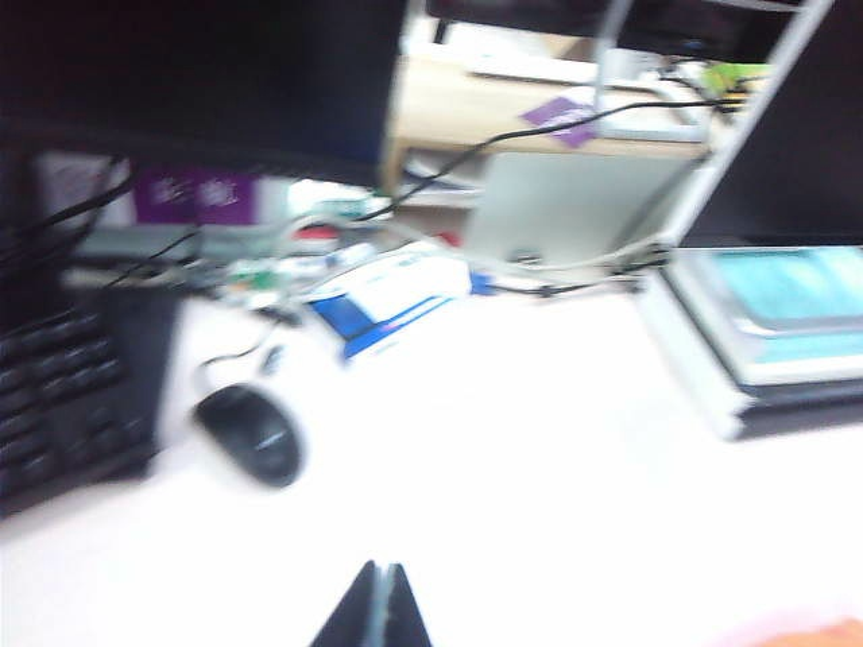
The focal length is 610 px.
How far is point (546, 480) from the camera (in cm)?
57.1
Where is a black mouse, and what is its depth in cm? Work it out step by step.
Pixel: (256, 432)
Edges: (217, 391), (296, 474)
Apparent size = √((296 - 217)² + (474 - 391)²) = 115 px
Physical size ≈ 10.2 cm
Distance from the camera = focal length × physical size / apparent size = 610 × 10.2 / 115 = 54.1 cm
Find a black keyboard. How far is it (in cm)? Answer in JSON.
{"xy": [82, 370], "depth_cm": 48.6}
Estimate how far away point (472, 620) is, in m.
0.470
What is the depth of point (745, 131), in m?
0.468
